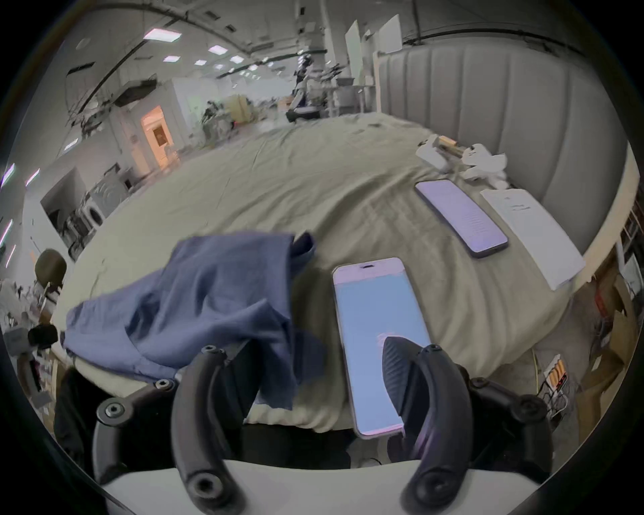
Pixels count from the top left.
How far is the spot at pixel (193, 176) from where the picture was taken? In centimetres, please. 54.8cm
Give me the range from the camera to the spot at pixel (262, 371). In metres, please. 0.126m
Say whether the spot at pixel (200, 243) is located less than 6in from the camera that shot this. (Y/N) N
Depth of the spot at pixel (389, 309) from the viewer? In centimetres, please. 15.6cm
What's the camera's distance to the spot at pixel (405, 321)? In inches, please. 5.8in
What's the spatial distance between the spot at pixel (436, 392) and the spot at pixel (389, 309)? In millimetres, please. 97mm
